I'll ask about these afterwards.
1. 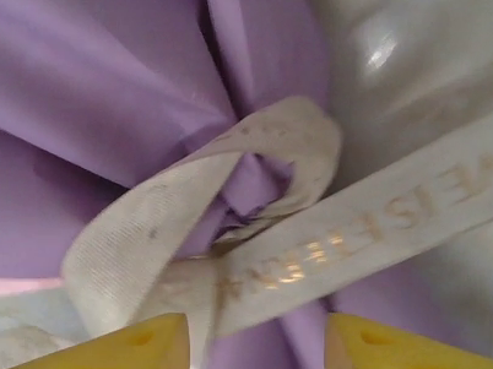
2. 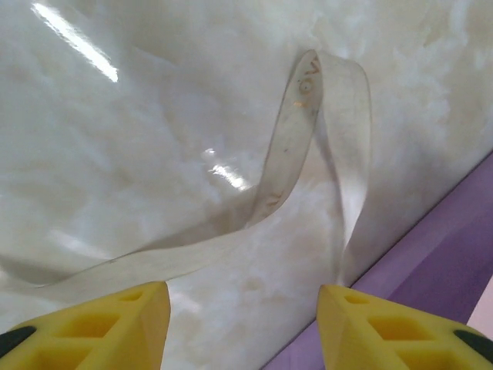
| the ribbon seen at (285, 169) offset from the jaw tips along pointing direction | 11cm |
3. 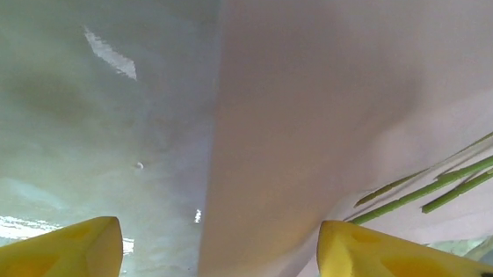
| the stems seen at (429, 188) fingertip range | 18cm |
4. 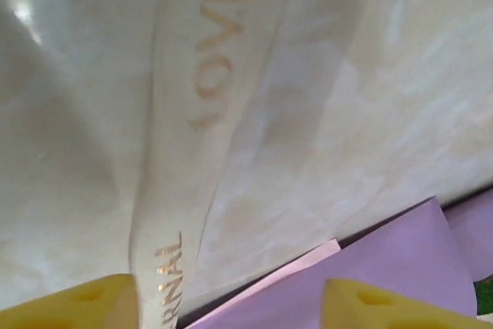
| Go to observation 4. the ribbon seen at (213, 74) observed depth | 9cm |
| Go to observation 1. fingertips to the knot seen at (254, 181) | 5cm |
